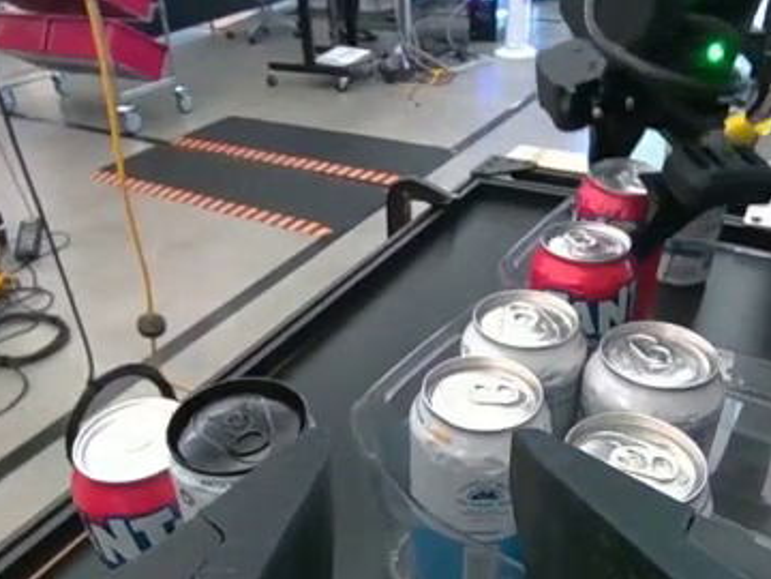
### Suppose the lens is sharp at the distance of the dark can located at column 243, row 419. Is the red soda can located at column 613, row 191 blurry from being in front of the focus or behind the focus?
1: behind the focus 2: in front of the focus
1: behind the focus

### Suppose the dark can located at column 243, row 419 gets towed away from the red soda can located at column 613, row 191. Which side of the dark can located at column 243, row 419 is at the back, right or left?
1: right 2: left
1: right

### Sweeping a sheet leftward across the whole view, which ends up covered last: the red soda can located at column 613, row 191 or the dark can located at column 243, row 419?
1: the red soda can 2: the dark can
2: the dark can

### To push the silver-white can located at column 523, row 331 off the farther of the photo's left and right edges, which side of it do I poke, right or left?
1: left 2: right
2: right

